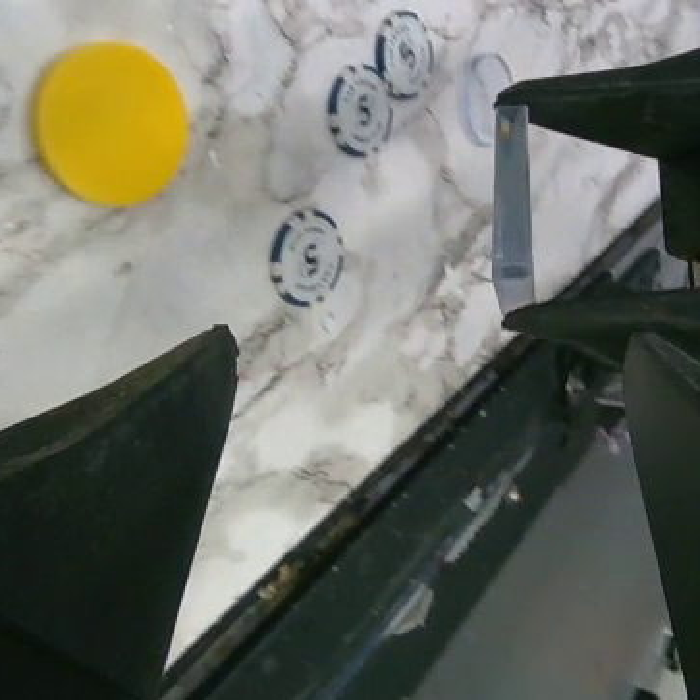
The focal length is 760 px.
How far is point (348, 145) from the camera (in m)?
0.326
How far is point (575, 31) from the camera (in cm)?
50.1
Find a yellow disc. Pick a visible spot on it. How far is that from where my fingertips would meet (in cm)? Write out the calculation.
Where the fingertips would meet: at (427, 351), depth ≈ 14.9 cm
Yellow disc: at (110, 103), depth ≈ 22.7 cm
Forward = object depth - fingertip depth = 22.7 - 14.9 = 7.8 cm
Right of the fingertips ≈ -9.9 cm
Down from the fingertips ≈ -6.5 cm
Distance = √(forward² + right² + down²) = √(7.8² + (-9.9)² + (-6.5)²) = 14.2 cm
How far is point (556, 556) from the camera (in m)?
0.580
